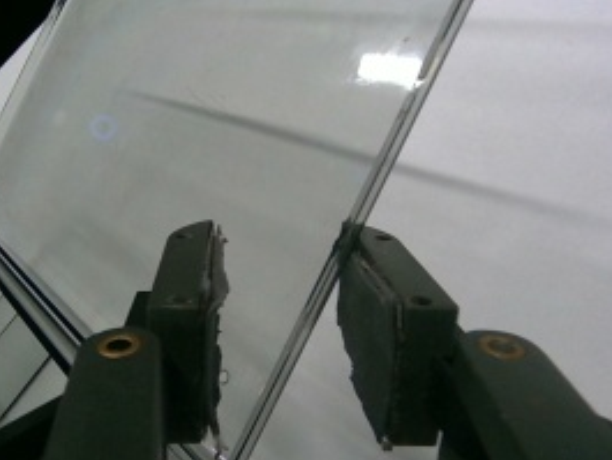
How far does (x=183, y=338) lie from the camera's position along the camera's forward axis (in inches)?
2.83

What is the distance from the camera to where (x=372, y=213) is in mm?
168

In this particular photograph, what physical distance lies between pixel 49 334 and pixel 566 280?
5.18 inches

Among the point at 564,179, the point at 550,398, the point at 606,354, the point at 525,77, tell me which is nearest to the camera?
the point at 550,398

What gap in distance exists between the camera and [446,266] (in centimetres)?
14.9

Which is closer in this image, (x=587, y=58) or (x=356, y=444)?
(x=356, y=444)

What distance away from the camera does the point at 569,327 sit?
12.8 cm

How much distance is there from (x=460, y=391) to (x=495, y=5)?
173 mm

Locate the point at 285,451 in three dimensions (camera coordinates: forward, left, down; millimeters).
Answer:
(136, 6, 60)

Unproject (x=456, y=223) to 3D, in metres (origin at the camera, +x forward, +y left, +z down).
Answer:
(0.155, -0.043, -0.002)

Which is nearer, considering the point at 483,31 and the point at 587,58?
the point at 587,58

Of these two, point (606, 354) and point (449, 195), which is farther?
point (449, 195)

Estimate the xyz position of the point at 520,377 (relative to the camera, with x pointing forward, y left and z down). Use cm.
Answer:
(6.6, -2.6, 1.8)

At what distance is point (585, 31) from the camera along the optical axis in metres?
0.18

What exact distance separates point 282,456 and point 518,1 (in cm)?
17.6

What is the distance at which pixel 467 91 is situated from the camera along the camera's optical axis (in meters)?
0.18

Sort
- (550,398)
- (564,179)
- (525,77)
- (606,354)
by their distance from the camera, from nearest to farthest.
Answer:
(550,398), (606,354), (564,179), (525,77)

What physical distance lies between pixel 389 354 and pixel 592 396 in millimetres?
70

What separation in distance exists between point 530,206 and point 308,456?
9.2 cm

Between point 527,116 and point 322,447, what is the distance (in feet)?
0.38

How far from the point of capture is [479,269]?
5.68 inches

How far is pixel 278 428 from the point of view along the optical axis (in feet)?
0.46

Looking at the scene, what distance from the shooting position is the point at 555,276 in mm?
136
